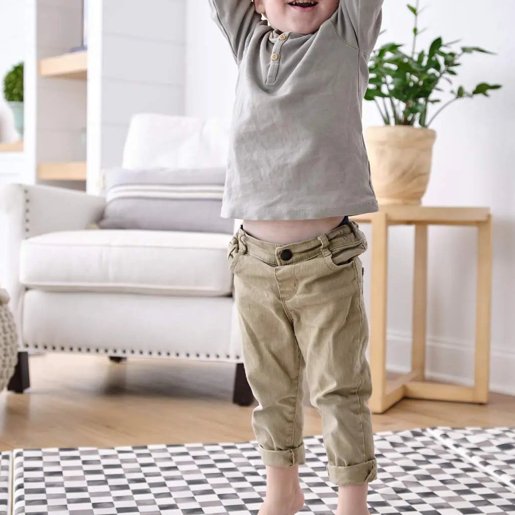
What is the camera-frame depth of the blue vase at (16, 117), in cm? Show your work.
Edges: (18, 101), (18, 138)
Actual size across the line of sight ≈ 17.2 cm
Apparent size = 138 - 101 = 37 px
Focal length ≈ 920 px
Depth = focal length * actual size / apparent size = 920 * 17.2 / 37 = 427.7 cm
